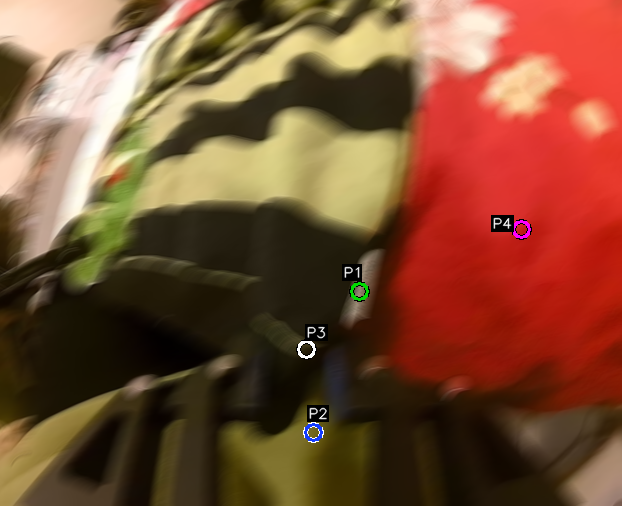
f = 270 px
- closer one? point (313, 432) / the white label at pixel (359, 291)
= white label at pixel (359, 291)
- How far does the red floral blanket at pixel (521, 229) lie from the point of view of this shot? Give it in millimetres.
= 78
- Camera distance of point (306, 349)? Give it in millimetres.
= 92
